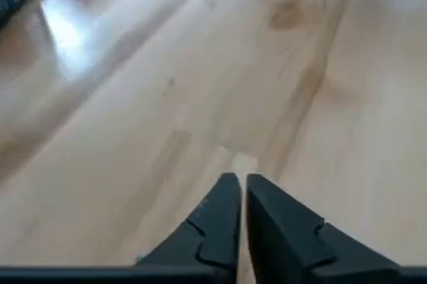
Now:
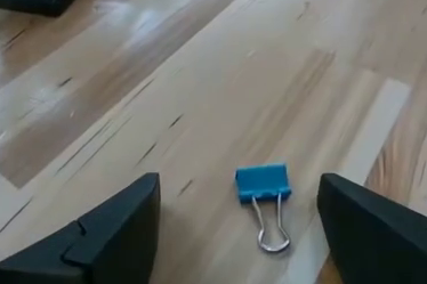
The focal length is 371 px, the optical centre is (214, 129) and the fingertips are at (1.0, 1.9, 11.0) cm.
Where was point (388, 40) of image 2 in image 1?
[245, 110]
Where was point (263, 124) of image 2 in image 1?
[119, 218]
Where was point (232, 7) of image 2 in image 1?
[98, 94]
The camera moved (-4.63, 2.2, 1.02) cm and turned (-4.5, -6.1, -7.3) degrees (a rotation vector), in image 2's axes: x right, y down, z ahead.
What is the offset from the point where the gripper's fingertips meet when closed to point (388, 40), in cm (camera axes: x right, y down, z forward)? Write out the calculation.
Match in image 1: (245, 110)
Lens distortion: small
Without the rotation = (245, 110) rotated by (4.5, 6.1, 7.3) degrees = (290, 87)
Parallax in x = 290 - 388 = -98 px
Pixels from centre = 290 - 214 = 76 px
Depth = (focal length * move right - pixels from centre * move ahead) / parallax = (371 * (-4.63) - 76 * 1.02) / (-98) = (-1717.73 - 77.52) / (-98) = -1795.25 / (-98) = 18.3 cm
Right of the camera = (x - centre x) * depth / focal length = (388 - 214) * 18.3 / 371 = 8.6 cm
Down from the camera = (y - centre y) * depth / focal length = (40 - 129) * 18.3 / 371 = -4.4 cm
From the fingertips = (right, down, depth) - fingertips = (8.6, -4.4, 18.3) - (1.0, 1.9, 11.0) = (7.6, -6.3, 7.3) cm
Between the fingers? no
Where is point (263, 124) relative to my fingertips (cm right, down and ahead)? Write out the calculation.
Match in image 1: (119, 218)
Lens distortion: small
Without the rotation = (119, 218) rotated by (4.5, 6.1, 7.3) degrees = (153, 176)
Parallax in x = 153 - 263 = -110 px
Pixels from centre = 153 - 214 = -61 px
Depth = (focal length * move right - pixels from centre * move ahead) / parallax = (371 * (-4.63) - (-61) * 1.02) / (-110) = (-1717.73 - (-62.22)) / (-110) = -1655.51 / (-110) = 15.1 cm
Right of the camera = (x - centre x) * depth / focal length = (263 - 214) * 15.1 / 371 = 2.0 cm
Down from the camera = (y - centre y) * depth / focal length = (124 - 129) * 15.1 / 371 = -0.2 cm
From the fingertips = (right, down, depth) - fingertips = (2.0, -0.2, 15.1) - (1.0, 1.9, 11.0) = (1.0, -2.1, 4.1) cm
Between the fingers? no
